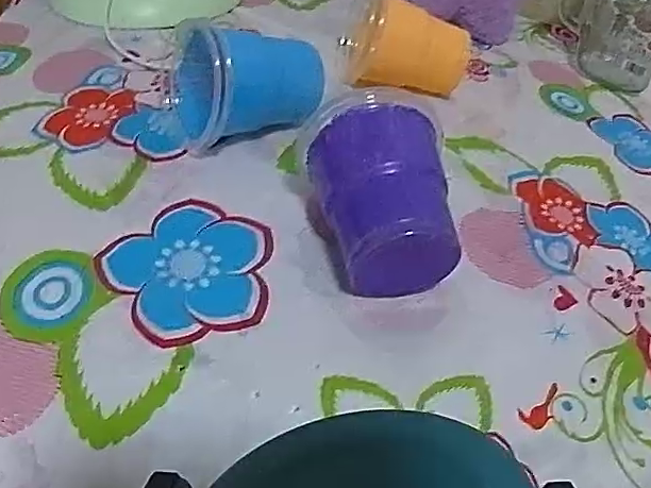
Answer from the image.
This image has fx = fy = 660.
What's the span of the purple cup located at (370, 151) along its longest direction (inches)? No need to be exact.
roughly 4 inches

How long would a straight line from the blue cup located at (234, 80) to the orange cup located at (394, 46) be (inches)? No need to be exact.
roughly 5 inches

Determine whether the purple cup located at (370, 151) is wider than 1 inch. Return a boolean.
true

